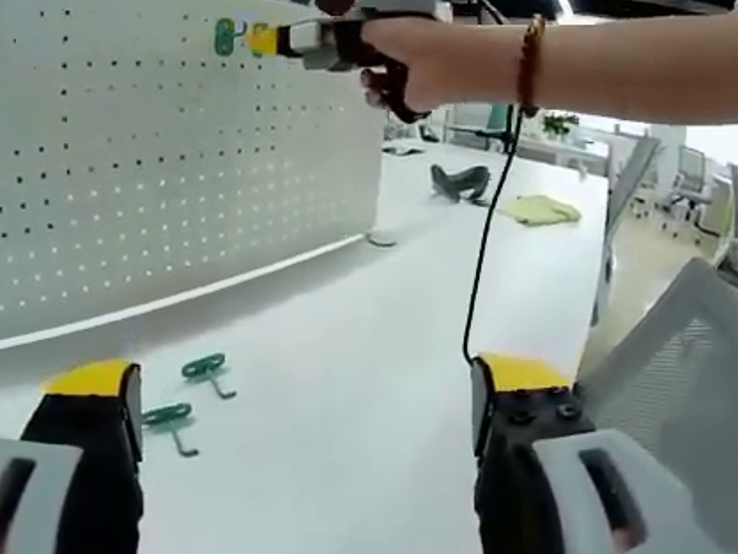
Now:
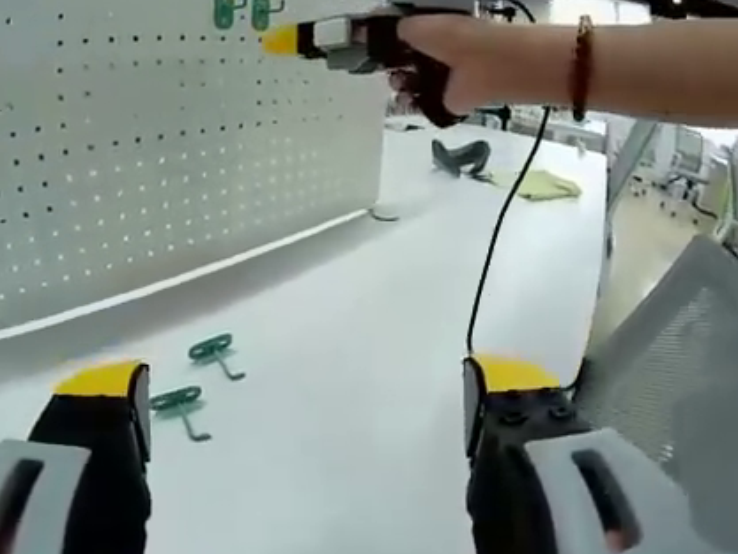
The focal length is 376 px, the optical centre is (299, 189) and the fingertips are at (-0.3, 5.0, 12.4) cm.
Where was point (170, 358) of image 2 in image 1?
[163, 375]
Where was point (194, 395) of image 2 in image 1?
[184, 412]
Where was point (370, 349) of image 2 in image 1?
[362, 372]
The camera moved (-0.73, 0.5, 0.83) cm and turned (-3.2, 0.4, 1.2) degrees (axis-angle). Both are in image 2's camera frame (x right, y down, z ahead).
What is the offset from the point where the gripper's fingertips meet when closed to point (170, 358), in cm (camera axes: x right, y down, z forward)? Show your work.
Same point in image 1: (163, 375)
Lens distortion: too large to triangulate
Depth ≈ 30.7 cm
Right of the camera ≈ -11.9 cm
Down from the camera ≈ 15.6 cm
From the fingertips = (right, down, depth) - fingertips = (-11.9, 15.6, 30.7) - (-0.3, 5.0, 12.4) = (-11.6, 10.6, 18.3) cm
Between the fingers? no
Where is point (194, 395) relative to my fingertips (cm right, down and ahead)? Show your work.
Same point in image 1: (184, 412)
Lens distortion: too large to triangulate
Depth ≈ 25.7 cm
Right of the camera ≈ -8.4 cm
Down from the camera ≈ 16.3 cm
From the fingertips = (right, down, depth) - fingertips = (-8.4, 16.3, 25.7) - (-0.3, 5.0, 12.4) = (-8.1, 11.3, 13.3) cm
Between the fingers? no
